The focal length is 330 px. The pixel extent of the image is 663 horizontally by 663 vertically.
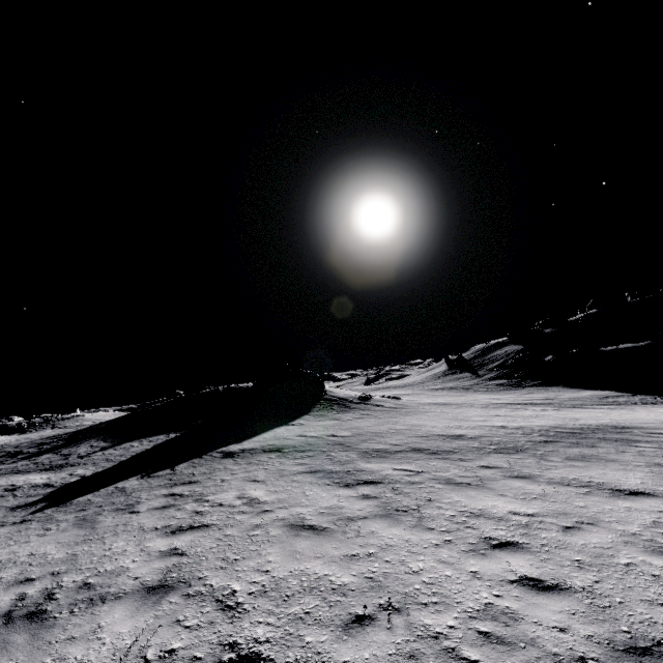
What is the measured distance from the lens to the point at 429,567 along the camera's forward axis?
476 cm

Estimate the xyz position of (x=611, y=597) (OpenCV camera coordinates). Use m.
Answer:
(3.29, 3.12, 3.90)

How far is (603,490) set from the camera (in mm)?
7312

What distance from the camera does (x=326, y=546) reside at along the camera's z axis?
18.4ft

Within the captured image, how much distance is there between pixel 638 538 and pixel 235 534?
269 inches

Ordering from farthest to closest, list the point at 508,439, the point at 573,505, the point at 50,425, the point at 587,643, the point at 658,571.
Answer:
1. the point at 50,425
2. the point at 508,439
3. the point at 573,505
4. the point at 658,571
5. the point at 587,643

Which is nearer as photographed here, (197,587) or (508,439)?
(197,587)

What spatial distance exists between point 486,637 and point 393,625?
3.14ft

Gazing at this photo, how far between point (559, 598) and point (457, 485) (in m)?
4.27

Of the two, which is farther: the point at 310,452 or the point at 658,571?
the point at 310,452

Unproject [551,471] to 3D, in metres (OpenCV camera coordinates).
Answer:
(5.90, 3.76, 8.88)

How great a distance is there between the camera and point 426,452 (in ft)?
38.9

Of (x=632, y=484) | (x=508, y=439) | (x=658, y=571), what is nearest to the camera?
(x=658, y=571)

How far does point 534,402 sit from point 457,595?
31563 mm

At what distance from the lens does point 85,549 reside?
6562 millimetres

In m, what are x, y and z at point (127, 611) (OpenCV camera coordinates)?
(-2.73, 3.76, 4.45)

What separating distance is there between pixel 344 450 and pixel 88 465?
40.0 feet

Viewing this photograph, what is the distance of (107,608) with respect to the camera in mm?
4574

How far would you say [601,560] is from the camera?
4.62 meters

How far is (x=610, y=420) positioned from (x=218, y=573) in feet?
68.4

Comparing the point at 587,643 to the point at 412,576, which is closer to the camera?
the point at 587,643

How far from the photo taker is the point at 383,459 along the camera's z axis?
36.7 ft

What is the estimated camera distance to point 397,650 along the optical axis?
3.35 metres
